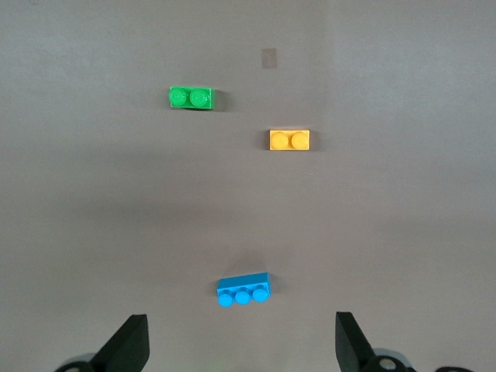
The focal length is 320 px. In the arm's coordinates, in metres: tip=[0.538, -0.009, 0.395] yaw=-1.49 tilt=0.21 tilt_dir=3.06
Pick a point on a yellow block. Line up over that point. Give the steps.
Yellow block: pixel (296, 139)
Spot straight below the gripper: (265, 168)
Error right in the picture ≈ 0.051 m
Error up in the picture ≈ 0.054 m
Picture right, in the arm's axes = (cos(yaw), sin(yaw)) = (cos(-1.49), sin(-1.49)) = (0.081, -0.997)
Picture up, in the arm's axes = (-sin(yaw), cos(yaw)) = (0.997, 0.081)
Move = error right × picture right + error up × picture up = 0.051 × (0.081, -0.997) + 0.054 × (0.997, 0.081) = (0.058, -0.046) m
Goal = tip + move = (0.538, -0.009) + (0.058, -0.046) = (0.596, -0.055) m
Length of the move = √(0.058² + (-0.046)²) = 0.074 m
Lined up to begin with (within 0.02 m)? 0.074 ≥ 0.02, so no
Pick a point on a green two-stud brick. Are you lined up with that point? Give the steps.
Green two-stud brick: pixel (188, 97)
Spot straight below the gripper: (265, 168)
Error right in the picture ≈ -0.115 m
Error up in the picture ≈ 0.119 m
Picture right, in the arm's axes = (cos(yaw), sin(yaw)) = (cos(-1.49), sin(-1.49)) = (0.081, -0.997)
Picture up, in the arm's axes = (-sin(yaw), cos(yaw)) = (0.997, 0.081)
Move = error right × picture right + error up × picture up = -0.115 × (0.081, -0.997) + 0.119 × (0.997, 0.081) = (0.109, 0.124) m
Goal = tip + move = (0.538, -0.009) + (0.109, 0.124) = (0.647, 0.115) m
Length of the move = √(0.109² + 0.124²) = 0.165 m
Lined up (within 0.02 m)? 0.165 ≥ 0.02, so no
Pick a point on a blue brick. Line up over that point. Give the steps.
Blue brick: pixel (241, 289)
Spot straight below the gripper: (265, 168)
Error right in the picture ≈ -0.045 m
Error up in the picture ≈ -0.217 m
Picture right, in the arm's axes = (cos(yaw), sin(yaw)) = (cos(-1.49), sin(-1.49)) = (0.081, -0.997)
Picture up, in the arm's axes = (-sin(yaw), cos(yaw)) = (0.997, 0.081)
Move = error right × picture right + error up × picture up = -0.045 × (0.081, -0.997) + (-0.217) × (0.997, 0.081) = (-0.220, 0.027) m
Goal = tip + move = (0.538, -0.009) + (-0.220, 0.027) = (0.318, 0.018) m
Length of the move = √((-0.220)² + 0.027²) = 0.222 m
Lined up to begin with (within 0.02 m)? 0.222 ≥ 0.02, so no
